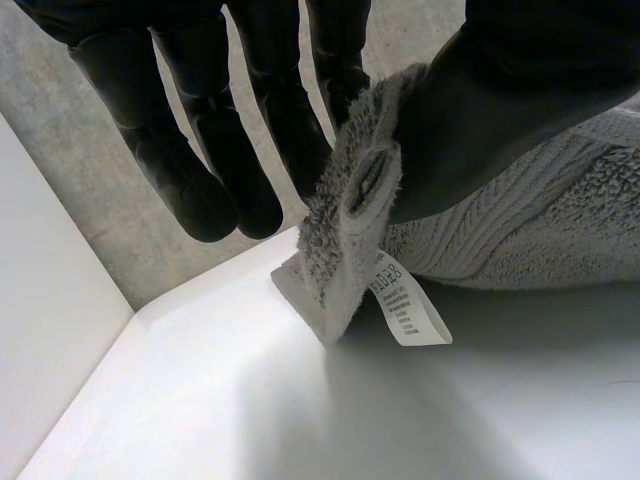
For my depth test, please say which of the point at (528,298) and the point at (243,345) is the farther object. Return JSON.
{"value": "point at (243,345)"}

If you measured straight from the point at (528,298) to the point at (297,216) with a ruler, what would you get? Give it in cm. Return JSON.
{"value_cm": 51.4}

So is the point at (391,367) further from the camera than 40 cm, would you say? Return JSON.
{"value": false}

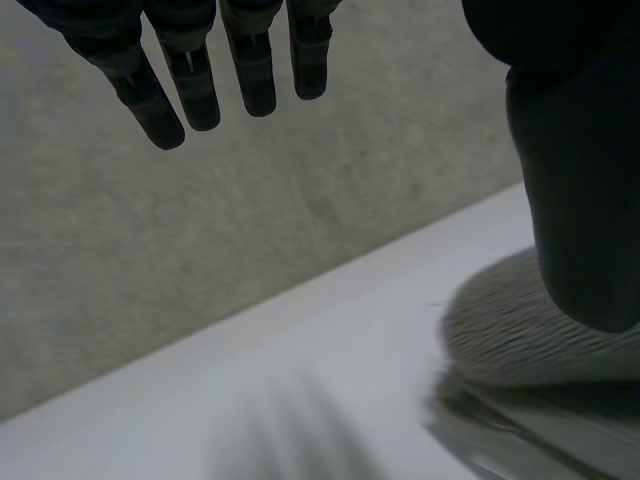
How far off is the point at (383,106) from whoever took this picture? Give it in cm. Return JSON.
{"value_cm": 68.2}

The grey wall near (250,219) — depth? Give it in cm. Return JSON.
{"value_cm": 62.1}

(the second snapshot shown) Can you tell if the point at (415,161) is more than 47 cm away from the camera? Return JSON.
{"value": true}

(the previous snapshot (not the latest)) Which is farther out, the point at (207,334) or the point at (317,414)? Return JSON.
{"value": "point at (207,334)"}

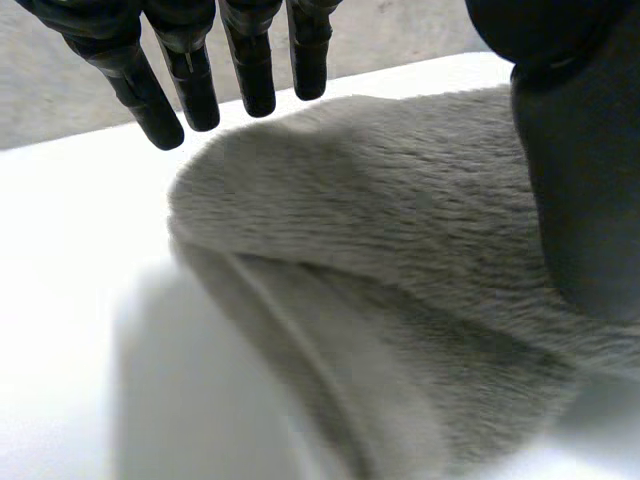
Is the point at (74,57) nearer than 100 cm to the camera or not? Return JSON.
{"value": true}

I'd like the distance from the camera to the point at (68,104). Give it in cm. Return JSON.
{"value_cm": 53.5}

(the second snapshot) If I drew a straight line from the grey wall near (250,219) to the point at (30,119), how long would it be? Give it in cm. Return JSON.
{"value_cm": 31.9}

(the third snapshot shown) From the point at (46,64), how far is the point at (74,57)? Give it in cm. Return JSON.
{"value_cm": 3.4}

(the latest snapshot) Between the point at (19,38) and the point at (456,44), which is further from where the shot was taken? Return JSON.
{"value": "point at (456,44)"}

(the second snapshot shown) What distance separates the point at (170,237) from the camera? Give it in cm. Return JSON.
{"value_cm": 58.4}

